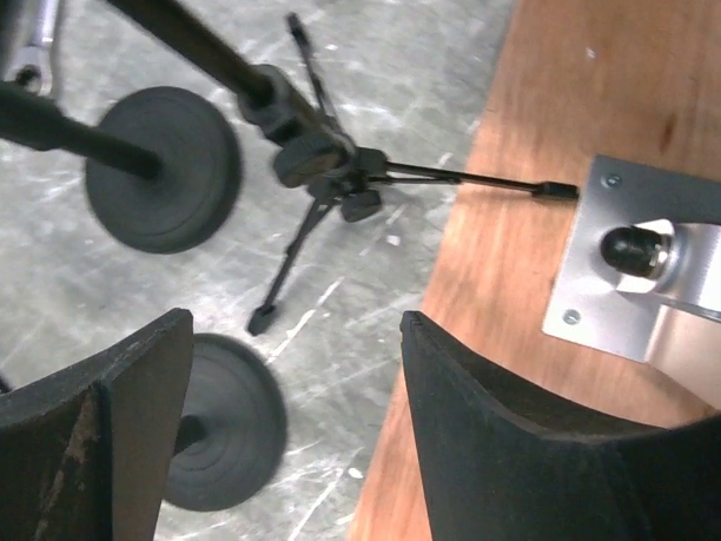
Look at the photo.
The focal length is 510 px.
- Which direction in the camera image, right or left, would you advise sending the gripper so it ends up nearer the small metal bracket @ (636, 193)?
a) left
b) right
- b
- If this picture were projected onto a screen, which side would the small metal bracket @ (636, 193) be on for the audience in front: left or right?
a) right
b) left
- a
